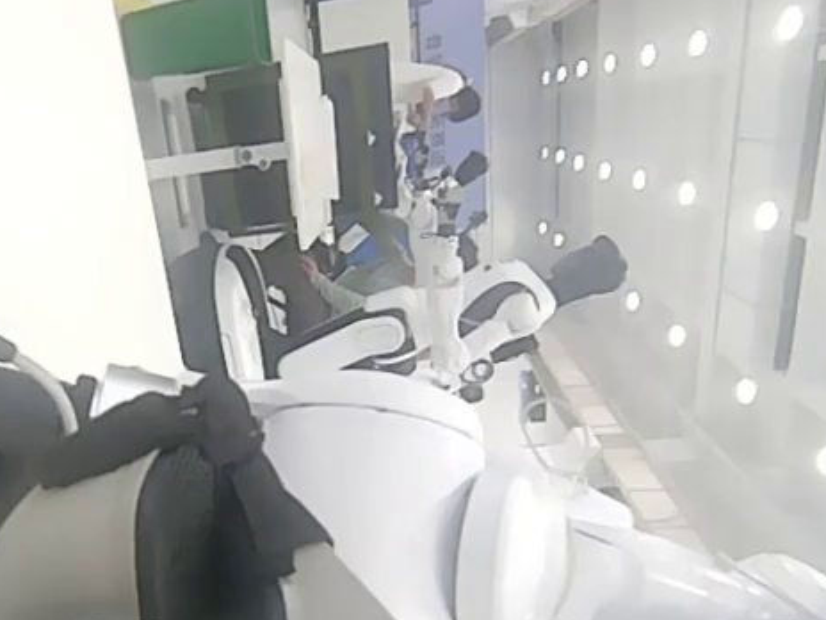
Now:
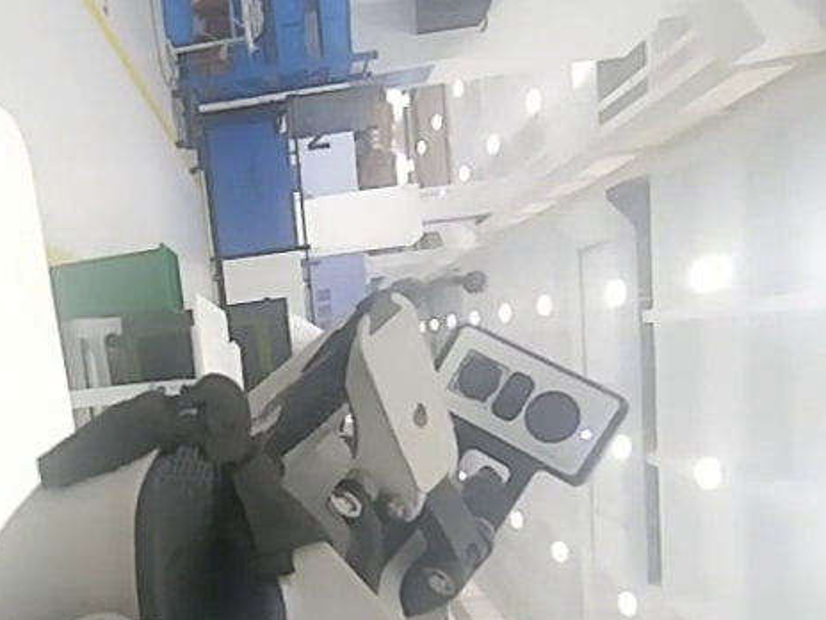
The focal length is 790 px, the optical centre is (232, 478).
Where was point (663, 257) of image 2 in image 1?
out of view
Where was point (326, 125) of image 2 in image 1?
out of view
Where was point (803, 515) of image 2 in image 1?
out of view
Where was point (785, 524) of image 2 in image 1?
out of view
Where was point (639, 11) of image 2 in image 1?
out of view
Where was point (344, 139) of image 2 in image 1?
out of view
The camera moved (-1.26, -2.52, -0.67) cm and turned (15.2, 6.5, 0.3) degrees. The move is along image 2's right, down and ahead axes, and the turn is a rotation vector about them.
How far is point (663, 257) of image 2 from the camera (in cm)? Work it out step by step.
In image 1: out of view, so can't triangulate
Estimated depth ≈ 572.5 cm
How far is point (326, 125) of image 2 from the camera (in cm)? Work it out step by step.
In image 1: out of view, so can't triangulate
Estimated depth ≈ 592.5 cm
